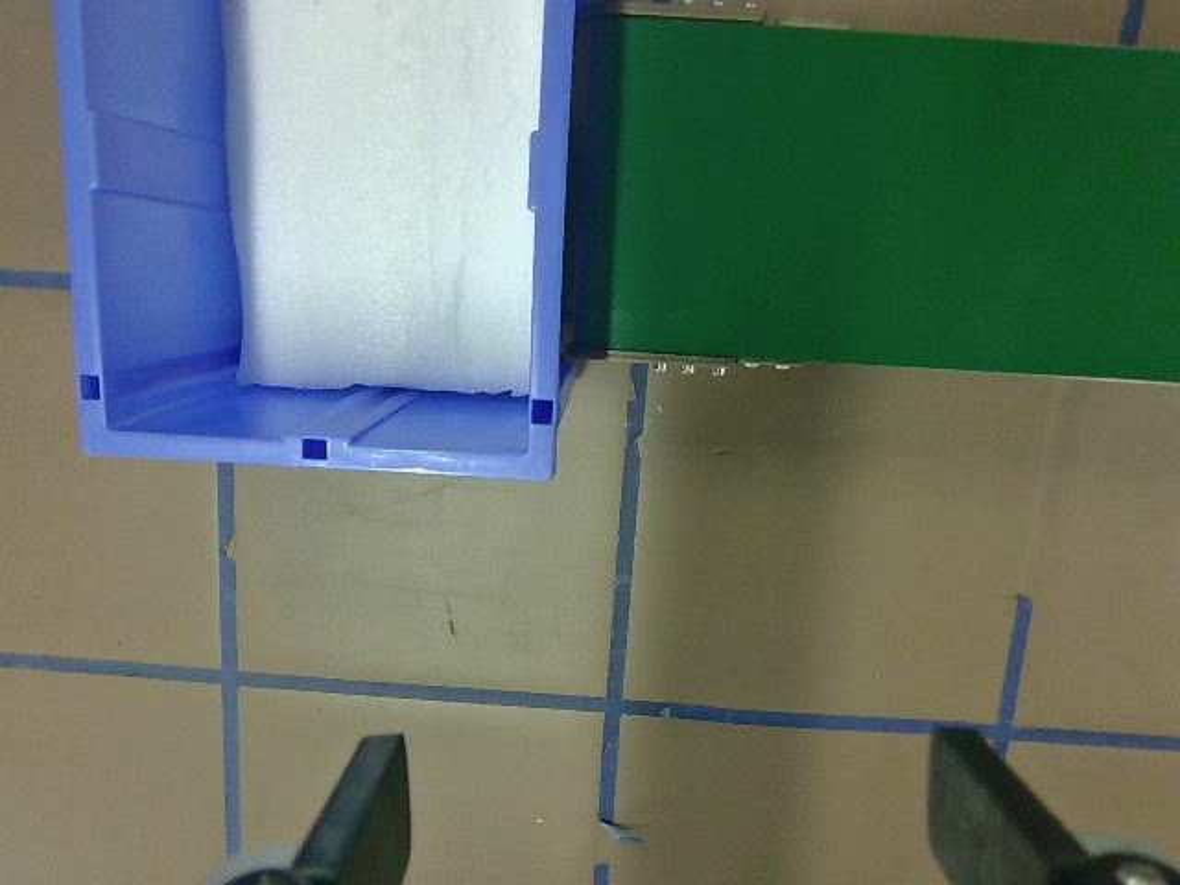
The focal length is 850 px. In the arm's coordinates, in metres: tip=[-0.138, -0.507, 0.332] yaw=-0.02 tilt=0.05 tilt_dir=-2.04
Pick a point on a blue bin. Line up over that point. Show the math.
Blue bin: at (141, 63)
Going straight down, the gripper lands at: (634, 449)
Offset right in the image ≈ -0.213 m
Offset up in the image ≈ 0.191 m
Image right, in the arm's axes = (cos(yaw), sin(yaw)) = (cos(-0.02), sin(-0.02)) = (1.000, -0.020)
Image up, in the arm's axes = (-sin(yaw), cos(yaw)) = (0.020, 1.000)
Move = offset right × image right + offset up × image up = -0.213 × (1.000, -0.020) + 0.191 × (0.020, 1.000) = (-0.209, 0.195) m
Goal = tip + move = (-0.138, -0.507) + (-0.209, 0.195) = (-0.347, -0.312) m
Distance to move = √((-0.209)² + 0.195²) = 0.286 m
Lined up before moving (within 0.02 m)? 0.286 ≥ 0.02, so no
